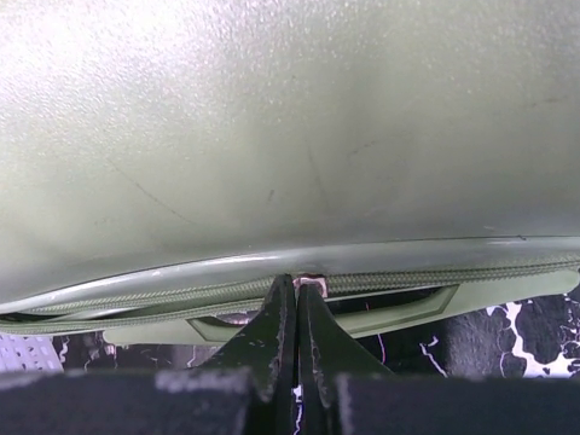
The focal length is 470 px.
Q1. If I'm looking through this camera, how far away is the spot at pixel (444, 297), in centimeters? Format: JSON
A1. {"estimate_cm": 18.9}

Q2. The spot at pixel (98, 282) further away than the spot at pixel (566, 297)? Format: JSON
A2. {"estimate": false}

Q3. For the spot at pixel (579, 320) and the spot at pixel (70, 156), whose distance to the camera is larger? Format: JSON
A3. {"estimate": "spot at pixel (579, 320)"}

